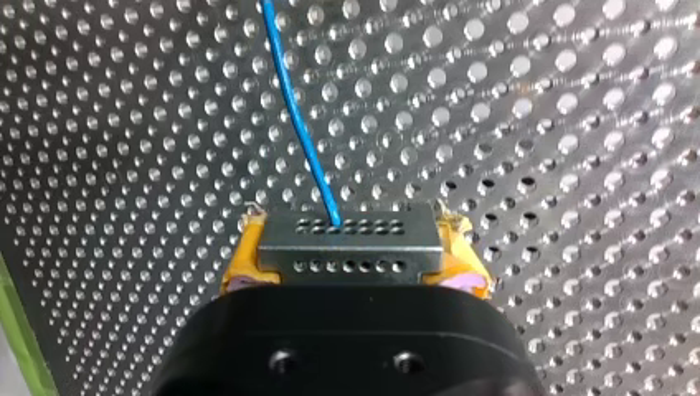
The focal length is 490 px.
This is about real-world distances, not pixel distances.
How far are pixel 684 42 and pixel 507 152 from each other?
8.6cm

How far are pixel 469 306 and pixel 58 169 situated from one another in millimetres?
383

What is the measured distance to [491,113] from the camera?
9.78 inches

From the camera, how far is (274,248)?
0.372ft

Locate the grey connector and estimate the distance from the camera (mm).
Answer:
(347, 236), 117 mm

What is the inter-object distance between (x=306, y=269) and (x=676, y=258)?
0.705 ft

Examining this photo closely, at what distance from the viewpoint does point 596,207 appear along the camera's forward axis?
249 millimetres

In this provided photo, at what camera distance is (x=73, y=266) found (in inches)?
16.27

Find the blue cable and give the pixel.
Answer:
(301, 124)

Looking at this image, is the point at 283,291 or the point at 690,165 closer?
the point at 283,291

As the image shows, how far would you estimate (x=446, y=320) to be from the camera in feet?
0.26

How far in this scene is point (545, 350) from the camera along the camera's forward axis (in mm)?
290

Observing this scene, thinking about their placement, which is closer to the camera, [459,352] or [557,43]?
[459,352]

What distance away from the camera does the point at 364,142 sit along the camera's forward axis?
279mm

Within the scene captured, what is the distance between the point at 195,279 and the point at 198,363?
311 millimetres

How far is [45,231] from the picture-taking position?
40.8cm

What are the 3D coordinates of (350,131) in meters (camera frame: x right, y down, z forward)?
(0.001, -0.041, 0.279)

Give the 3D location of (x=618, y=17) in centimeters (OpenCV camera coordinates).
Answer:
(11.7, -8.1, 21.5)

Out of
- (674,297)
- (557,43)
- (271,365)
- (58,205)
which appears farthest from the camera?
(58,205)
